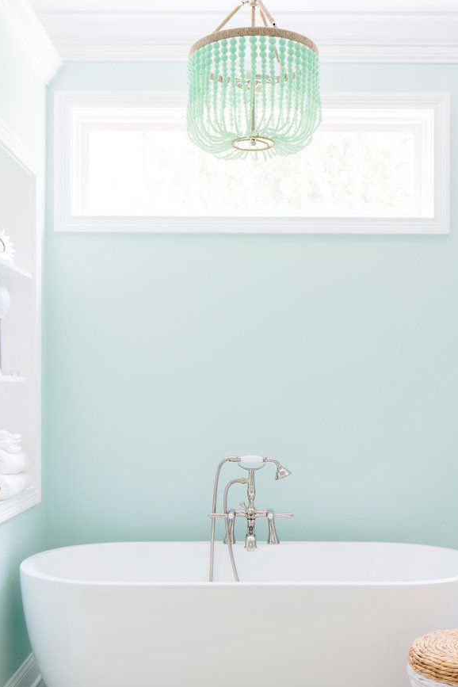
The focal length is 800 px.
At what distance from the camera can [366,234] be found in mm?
3355

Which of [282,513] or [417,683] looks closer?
[417,683]

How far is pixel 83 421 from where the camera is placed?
337cm

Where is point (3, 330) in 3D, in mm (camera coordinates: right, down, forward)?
(-885, -46, 3201)

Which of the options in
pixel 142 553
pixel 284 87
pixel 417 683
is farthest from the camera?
pixel 142 553

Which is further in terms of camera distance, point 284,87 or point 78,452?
point 78,452

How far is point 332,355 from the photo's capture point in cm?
334

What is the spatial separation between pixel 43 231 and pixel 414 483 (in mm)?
1862

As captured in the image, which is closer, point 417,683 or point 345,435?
point 417,683

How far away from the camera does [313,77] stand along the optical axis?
104 inches

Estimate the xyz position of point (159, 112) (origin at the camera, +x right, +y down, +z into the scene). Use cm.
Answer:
(-29, -98, 353)

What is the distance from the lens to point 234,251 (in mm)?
3376

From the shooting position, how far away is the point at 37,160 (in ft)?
10.8

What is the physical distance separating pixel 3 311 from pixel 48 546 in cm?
104

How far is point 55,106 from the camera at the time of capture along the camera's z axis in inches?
136

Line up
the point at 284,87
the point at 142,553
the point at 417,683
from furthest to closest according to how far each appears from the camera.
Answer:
the point at 142,553
the point at 284,87
the point at 417,683

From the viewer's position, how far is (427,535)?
3.29 meters

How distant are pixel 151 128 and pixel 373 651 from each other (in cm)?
234

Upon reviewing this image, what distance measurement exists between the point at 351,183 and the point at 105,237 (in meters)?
1.08

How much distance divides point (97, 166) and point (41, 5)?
654 millimetres

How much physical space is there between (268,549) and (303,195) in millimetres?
1503

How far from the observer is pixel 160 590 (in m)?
2.39

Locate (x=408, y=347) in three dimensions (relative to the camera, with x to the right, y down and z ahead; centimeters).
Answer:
(75, 2, 334)
